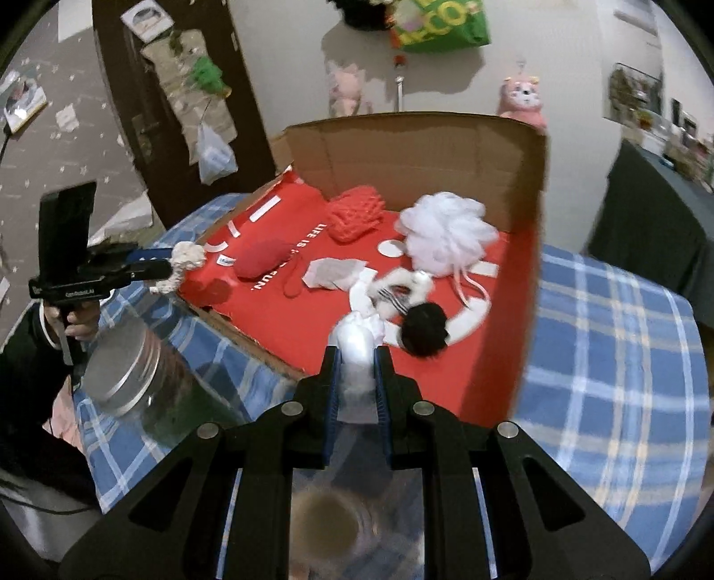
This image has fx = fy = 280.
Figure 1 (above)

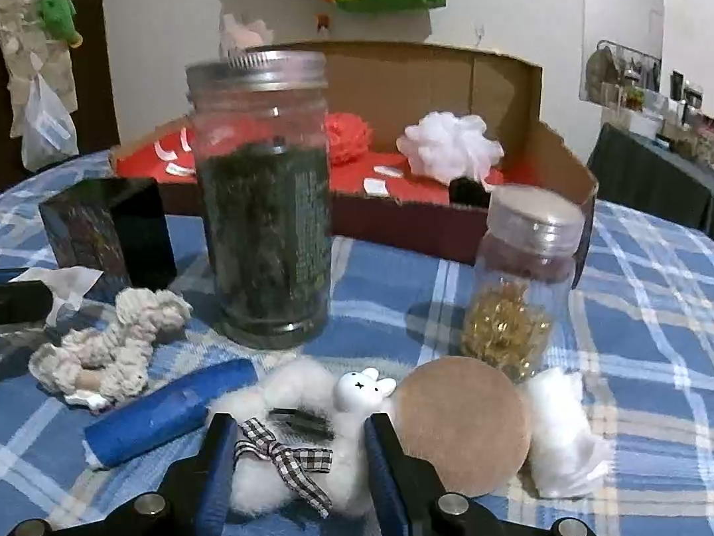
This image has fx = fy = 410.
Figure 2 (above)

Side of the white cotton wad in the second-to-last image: left.
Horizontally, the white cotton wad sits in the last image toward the right.
